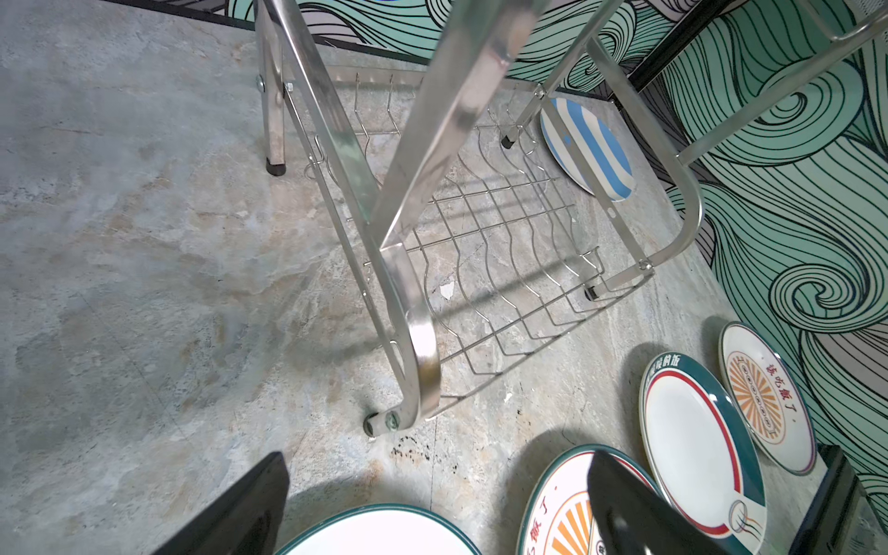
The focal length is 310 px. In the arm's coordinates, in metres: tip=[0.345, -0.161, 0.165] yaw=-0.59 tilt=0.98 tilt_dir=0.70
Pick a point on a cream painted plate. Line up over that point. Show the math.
Cream painted plate: pixel (559, 530)
Going straight down, the gripper lands at: (348, 458)
Gap right in the picture ≈ 0.185 m
Gap up in the picture ≈ -0.055 m
Picture right, in the arm's axes = (cos(yaw), sin(yaw)) = (cos(-0.59), sin(-0.59)) = (0.831, -0.556)
Picture up, in the arm's axes = (-sin(yaw), cos(yaw)) = (0.556, 0.831)
Move = gap right * picture right + gap up * picture up = 0.185 * (0.831, -0.556) + (-0.055) * (0.556, 0.831) = (0.123, -0.149) m
Target = tip + move = (0.345, -0.161) + (0.123, -0.149) = (0.468, -0.310) m
Length of the move = sqrt(0.123^2 + (-0.149)^2) = 0.193 m
Already lined up (within 0.02 m)? 0.193 >= 0.02, so no
